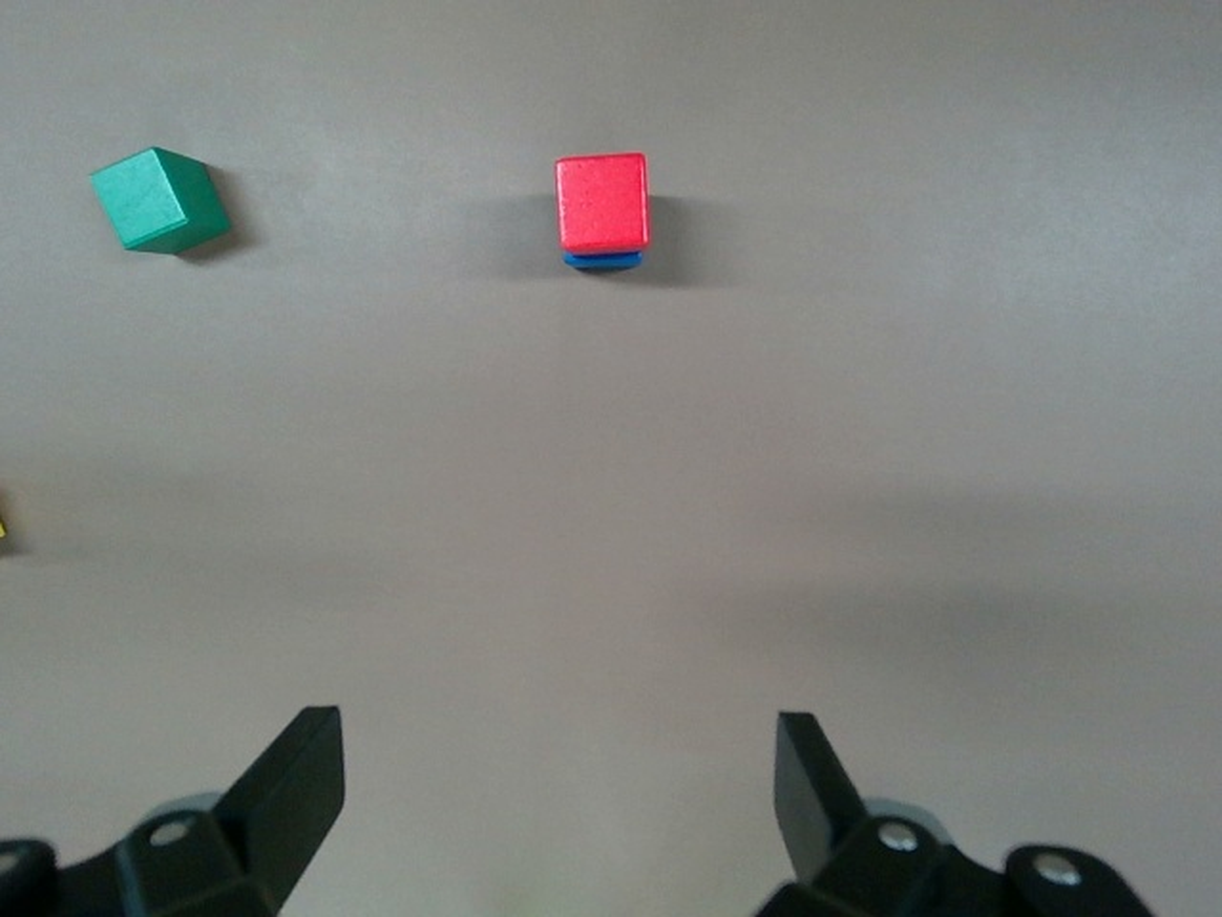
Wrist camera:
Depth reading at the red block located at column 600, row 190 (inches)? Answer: 16.0 in
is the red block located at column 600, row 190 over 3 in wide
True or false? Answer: false
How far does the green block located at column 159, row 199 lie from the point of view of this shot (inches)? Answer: 18.0 in
